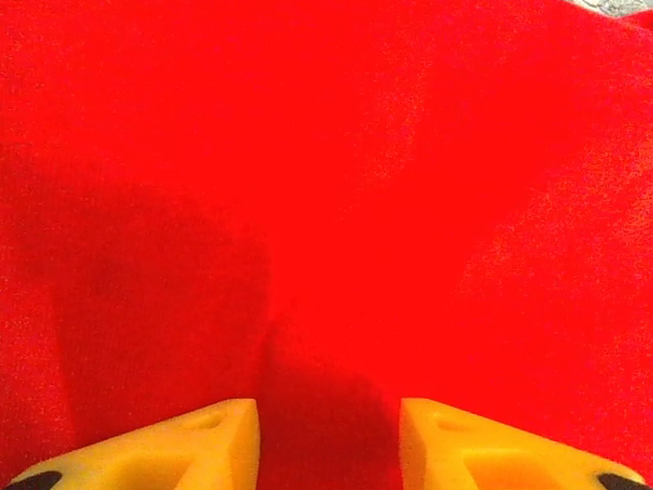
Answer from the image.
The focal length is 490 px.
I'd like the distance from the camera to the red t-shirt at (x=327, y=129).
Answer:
11.1 cm
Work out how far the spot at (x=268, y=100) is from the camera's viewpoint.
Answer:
10.8 cm
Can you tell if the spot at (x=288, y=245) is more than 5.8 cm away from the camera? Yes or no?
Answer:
Yes
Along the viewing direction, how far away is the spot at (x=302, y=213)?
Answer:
10.5 cm
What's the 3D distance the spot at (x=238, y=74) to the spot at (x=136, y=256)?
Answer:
4.5 cm
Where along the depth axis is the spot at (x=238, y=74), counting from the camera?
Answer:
10.7 cm
